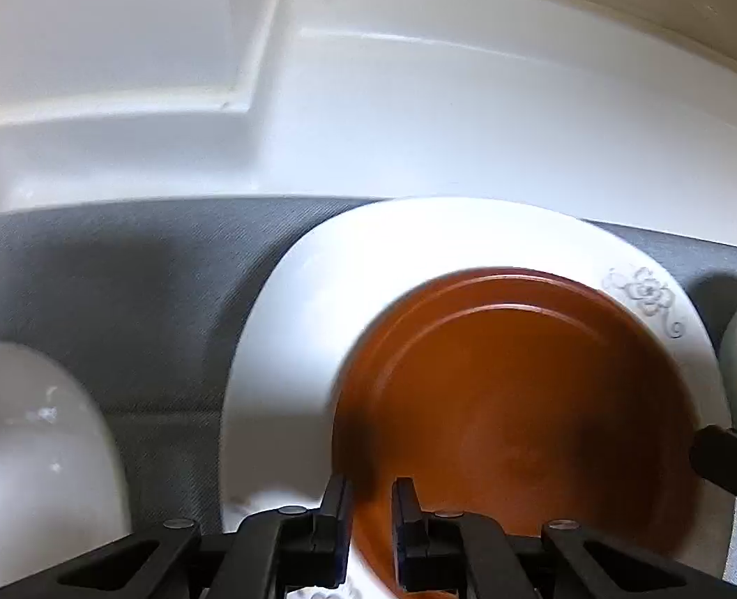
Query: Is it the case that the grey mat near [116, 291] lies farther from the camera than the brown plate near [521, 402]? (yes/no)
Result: yes
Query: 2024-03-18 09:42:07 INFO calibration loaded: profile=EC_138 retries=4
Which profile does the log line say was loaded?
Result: The log line says the profile EC_138 was loaded.
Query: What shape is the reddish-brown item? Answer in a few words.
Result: Round, like a disc
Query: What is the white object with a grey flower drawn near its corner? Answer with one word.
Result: Plate
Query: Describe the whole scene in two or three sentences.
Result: A round reddish-brown dish rests on a white plate with rounded corners and a floral decoration, on a grey surface. Part of another pale, glossy item shows at the left, and a white surface runs along the top. Two black gripper fingers reach in from the bottom of the view.
